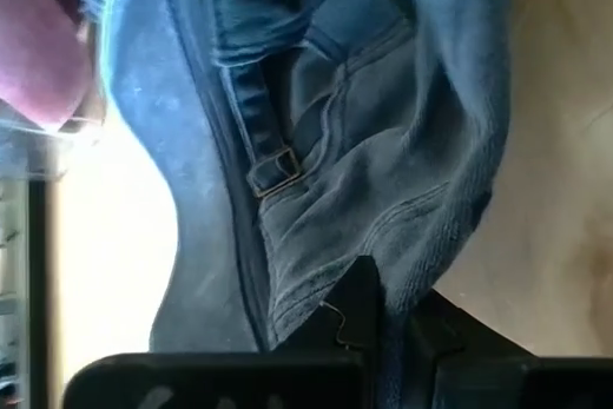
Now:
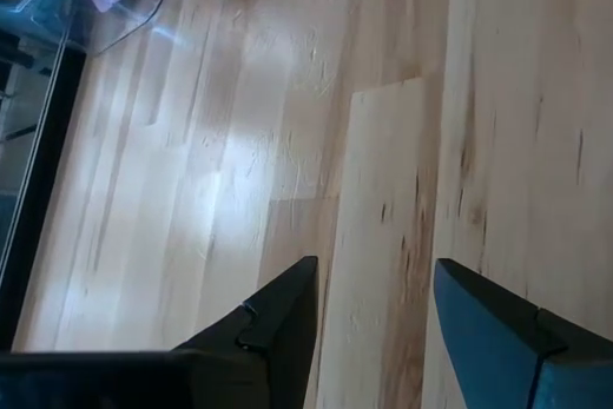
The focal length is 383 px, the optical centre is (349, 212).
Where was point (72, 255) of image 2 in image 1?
hidden
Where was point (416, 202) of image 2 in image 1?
hidden
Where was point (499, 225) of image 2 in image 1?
hidden
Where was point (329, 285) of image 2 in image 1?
hidden
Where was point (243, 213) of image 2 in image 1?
hidden
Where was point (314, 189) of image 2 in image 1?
hidden
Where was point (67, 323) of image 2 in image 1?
out of view
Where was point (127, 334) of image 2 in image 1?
out of view
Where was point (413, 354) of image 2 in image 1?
out of view
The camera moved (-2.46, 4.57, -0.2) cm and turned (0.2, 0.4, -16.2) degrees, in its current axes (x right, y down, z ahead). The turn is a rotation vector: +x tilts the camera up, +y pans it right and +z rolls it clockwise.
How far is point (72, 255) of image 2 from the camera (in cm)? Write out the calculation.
Match in image 1: hidden, so can't triangulate
Depth by eye ~ 32.8 cm
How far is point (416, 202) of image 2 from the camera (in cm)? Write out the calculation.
Match in image 1: hidden, so can't triangulate
Depth by eye ~ 15.1 cm
